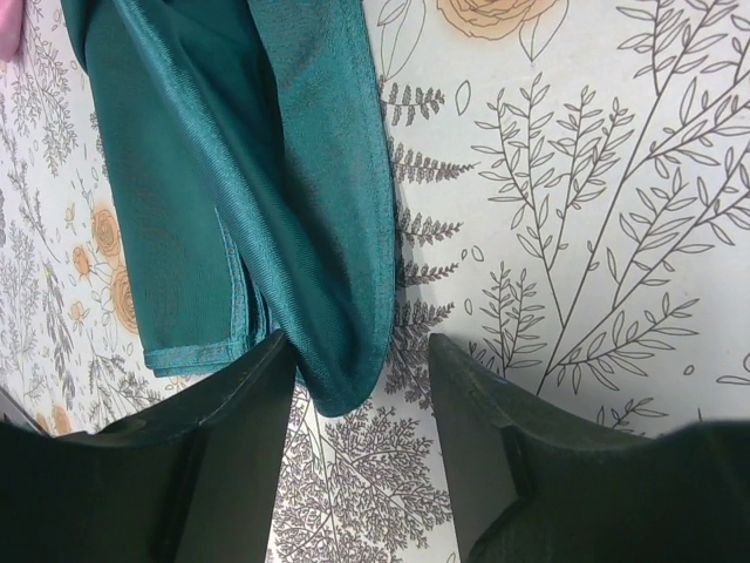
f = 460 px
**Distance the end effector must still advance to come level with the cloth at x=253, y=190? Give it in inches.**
1.2 in

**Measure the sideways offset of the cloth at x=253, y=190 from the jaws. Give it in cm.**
left: 3.3 cm

